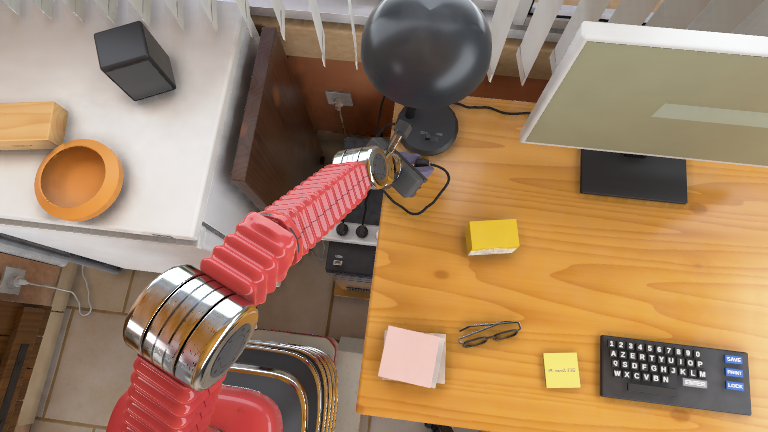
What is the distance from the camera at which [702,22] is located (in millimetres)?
979

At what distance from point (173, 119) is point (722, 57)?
1.02 m

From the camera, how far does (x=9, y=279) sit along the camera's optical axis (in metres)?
1.57

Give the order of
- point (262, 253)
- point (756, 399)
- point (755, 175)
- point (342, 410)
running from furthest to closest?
point (342, 410) > point (755, 175) > point (756, 399) > point (262, 253)

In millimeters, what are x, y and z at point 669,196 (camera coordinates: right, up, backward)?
(648, 44, -1122)

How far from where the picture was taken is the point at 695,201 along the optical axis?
113.0 centimetres

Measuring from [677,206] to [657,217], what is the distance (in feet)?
0.18

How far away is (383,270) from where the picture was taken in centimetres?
110.8

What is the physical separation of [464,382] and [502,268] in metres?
0.26

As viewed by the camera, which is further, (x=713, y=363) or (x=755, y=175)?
(x=755, y=175)

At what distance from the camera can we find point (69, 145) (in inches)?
40.61

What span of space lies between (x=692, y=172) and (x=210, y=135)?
110.0cm

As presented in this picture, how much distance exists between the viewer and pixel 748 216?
1.12 m

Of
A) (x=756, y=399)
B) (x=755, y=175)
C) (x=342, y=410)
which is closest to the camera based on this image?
(x=756, y=399)

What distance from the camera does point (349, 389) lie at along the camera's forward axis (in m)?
1.60

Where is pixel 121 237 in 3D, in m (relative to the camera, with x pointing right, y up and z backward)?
(-0.568, -0.047, -1.071)

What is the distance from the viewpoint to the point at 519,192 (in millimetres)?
1147

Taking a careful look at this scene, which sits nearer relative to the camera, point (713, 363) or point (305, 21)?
point (713, 363)

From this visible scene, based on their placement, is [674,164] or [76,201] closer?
[76,201]

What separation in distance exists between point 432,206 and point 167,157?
1.950 ft

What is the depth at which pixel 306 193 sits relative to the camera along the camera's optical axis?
2.217 feet

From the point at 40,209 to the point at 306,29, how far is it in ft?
2.44

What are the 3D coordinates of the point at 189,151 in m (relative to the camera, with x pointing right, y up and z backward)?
(-0.422, 0.140, -1.072)
